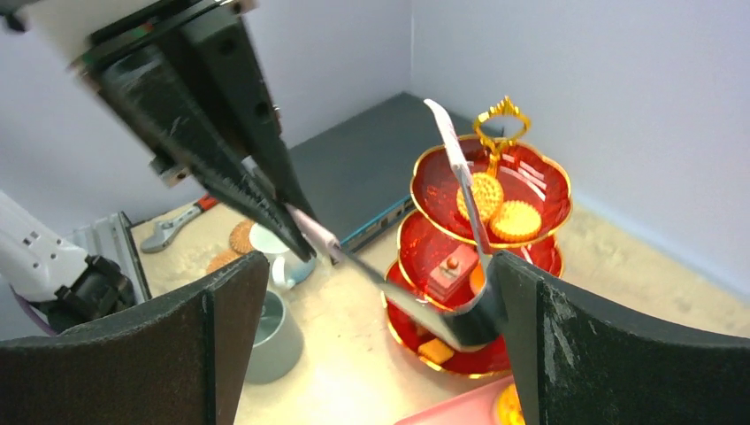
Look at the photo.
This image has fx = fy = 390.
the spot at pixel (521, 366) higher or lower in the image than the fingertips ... lower
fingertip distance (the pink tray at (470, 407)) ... 40 cm
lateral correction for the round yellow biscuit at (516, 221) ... 13 cm to the right
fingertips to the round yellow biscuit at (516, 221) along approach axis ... 14 cm
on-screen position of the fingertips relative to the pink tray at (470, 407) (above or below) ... above
